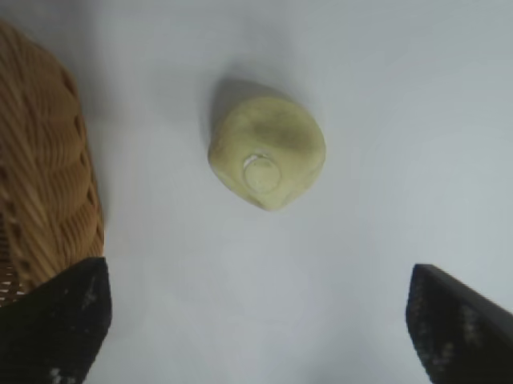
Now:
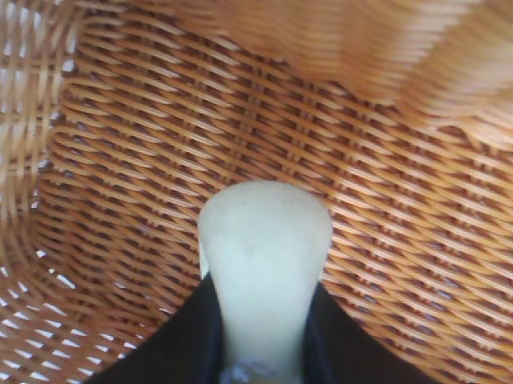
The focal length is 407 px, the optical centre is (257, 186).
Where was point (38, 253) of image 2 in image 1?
out of view
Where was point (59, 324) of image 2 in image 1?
out of view
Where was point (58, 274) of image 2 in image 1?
out of view
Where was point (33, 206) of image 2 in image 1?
out of view
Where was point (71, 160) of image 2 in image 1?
out of view
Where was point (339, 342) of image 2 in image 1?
on the gripper
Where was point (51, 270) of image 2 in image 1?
out of view
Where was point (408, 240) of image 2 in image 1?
out of view
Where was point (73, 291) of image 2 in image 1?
out of view
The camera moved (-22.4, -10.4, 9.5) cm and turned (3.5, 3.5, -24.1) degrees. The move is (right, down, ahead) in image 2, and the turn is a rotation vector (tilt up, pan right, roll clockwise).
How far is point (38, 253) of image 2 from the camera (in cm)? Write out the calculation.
Match in image 1: out of view, so can't triangulate
Depth ≈ 18.6 cm
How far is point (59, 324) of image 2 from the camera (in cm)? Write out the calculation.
Match in image 1: out of view, so can't triangulate
Depth ≈ 17.2 cm
